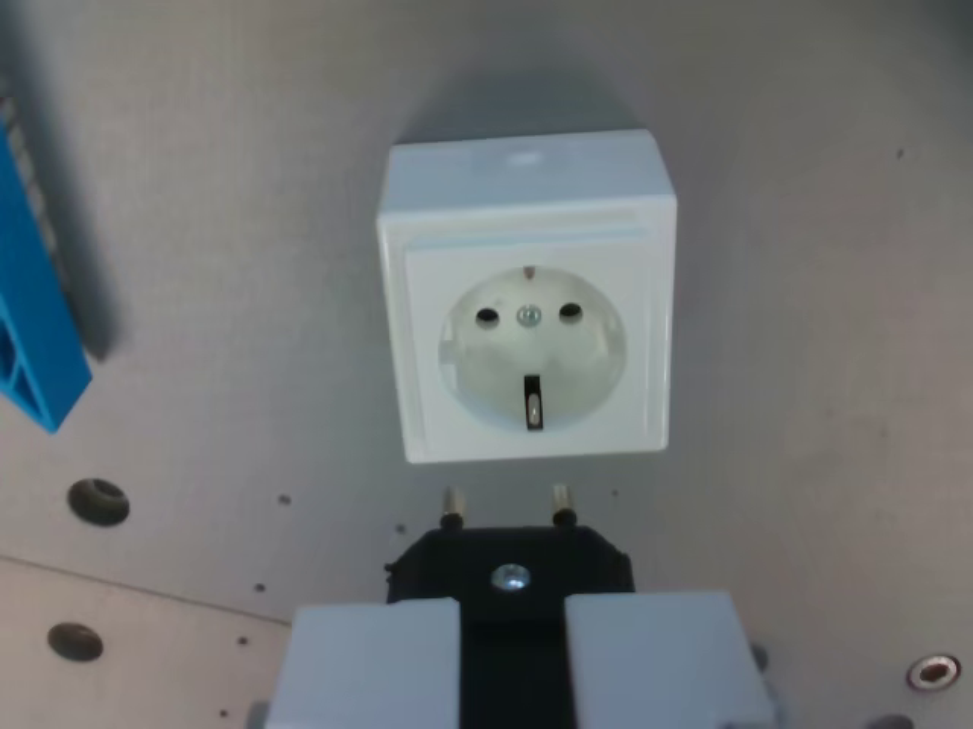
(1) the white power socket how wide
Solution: 5.9 centimetres
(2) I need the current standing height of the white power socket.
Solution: 5.1 centimetres
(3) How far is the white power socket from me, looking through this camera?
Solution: 20.2 centimetres
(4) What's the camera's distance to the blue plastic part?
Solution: 22.6 centimetres
